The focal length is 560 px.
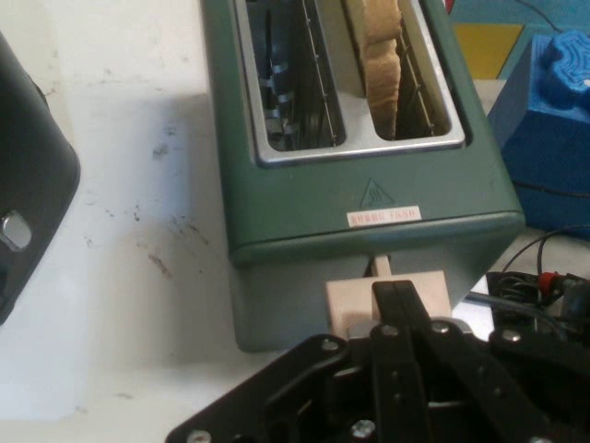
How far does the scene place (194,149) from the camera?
1.406ft

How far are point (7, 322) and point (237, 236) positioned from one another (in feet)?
0.707

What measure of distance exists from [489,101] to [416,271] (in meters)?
0.953

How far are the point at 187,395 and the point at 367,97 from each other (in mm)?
210

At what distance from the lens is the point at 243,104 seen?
25.0 cm

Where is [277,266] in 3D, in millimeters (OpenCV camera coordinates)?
(-7, 19, 228)

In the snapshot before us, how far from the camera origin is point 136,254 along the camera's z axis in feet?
1.263

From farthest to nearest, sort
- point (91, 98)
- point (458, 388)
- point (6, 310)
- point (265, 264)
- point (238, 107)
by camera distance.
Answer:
point (91, 98)
point (6, 310)
point (238, 107)
point (265, 264)
point (458, 388)

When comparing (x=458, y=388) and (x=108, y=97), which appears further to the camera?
(x=108, y=97)

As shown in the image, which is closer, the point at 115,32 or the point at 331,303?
the point at 331,303

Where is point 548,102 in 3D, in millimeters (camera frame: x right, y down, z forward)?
(345, -161, 770)

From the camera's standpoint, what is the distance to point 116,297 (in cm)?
36.9

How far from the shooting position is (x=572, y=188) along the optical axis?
0.875 meters

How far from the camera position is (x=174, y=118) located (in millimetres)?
441

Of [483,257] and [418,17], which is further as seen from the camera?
[418,17]

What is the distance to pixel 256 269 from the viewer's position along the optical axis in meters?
0.228

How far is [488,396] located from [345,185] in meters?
0.139

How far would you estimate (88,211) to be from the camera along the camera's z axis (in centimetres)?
39.8

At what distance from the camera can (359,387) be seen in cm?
13.5

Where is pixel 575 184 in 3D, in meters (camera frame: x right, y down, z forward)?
(0.430, -0.056, 0.864)

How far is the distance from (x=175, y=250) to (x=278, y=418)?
0.282 m

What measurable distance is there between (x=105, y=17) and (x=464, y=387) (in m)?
0.471

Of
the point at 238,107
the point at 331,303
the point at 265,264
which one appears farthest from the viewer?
the point at 238,107
